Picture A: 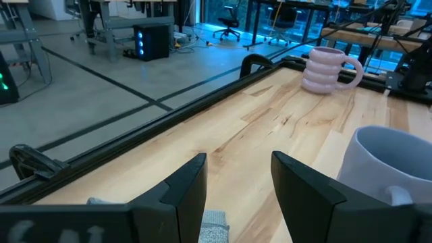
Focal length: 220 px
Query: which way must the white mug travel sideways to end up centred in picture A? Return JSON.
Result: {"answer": "left"}
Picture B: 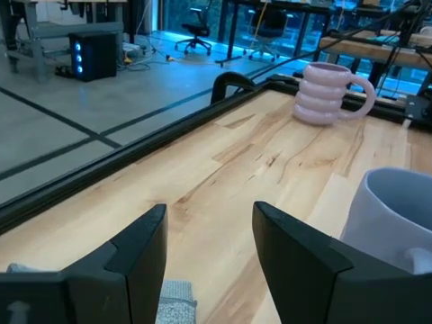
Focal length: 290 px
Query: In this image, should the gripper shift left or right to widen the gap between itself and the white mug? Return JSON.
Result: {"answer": "left"}
